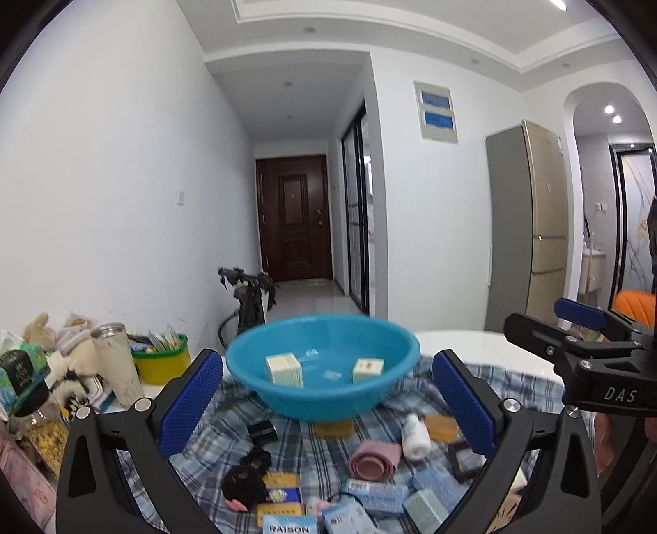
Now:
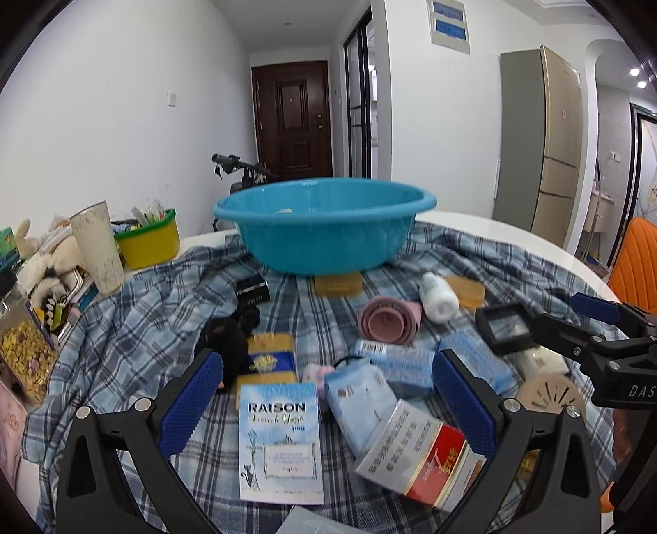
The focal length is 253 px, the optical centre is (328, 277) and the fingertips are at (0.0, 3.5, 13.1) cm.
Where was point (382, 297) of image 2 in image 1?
[368, 445]
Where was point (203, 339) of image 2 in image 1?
[230, 479]
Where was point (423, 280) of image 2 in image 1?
[406, 423]
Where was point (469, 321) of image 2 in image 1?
[443, 452]
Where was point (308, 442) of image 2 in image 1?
out of view
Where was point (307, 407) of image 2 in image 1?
[310, 529]
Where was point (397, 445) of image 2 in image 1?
out of view
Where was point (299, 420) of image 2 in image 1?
out of view
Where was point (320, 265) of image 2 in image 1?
[318, 415]
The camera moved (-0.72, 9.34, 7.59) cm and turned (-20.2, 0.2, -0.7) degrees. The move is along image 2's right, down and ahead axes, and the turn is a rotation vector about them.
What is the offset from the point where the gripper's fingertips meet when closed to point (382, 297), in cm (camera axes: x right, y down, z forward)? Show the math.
Match in image 1: (368, 445)
Lens distortion: too large to triangulate
Depth ≈ 23.7 cm
Right of the camera = (x - centre x) · depth / focal length = (382 - 328) · 23.7 / 253 = 5.1 cm
Down from the camera = (y - centre y) · depth / focal length = (297 - 277) · 23.7 / 253 = 1.9 cm
Offset = (right, down, depth) - fingertips = (5.1, 1.9, 23.7) - (0.0, 3.5, 13.1) = (5.1, -1.6, 10.6) cm
Between the fingers? no
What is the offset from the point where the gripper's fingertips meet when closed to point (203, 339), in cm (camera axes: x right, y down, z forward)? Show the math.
Match in image 1: (230, 479)
Lens distortion: too large to triangulate
Depth ≈ 19.3 cm
Right of the camera ≈ -10.7 cm
Down from the camera ≈ 5.3 cm
Offset = (right, down, depth) - fingertips = (-10.7, 5.3, 19.3) - (0.0, 3.5, 13.1) = (-10.7, 1.8, 6.2) cm
Between the fingers? no
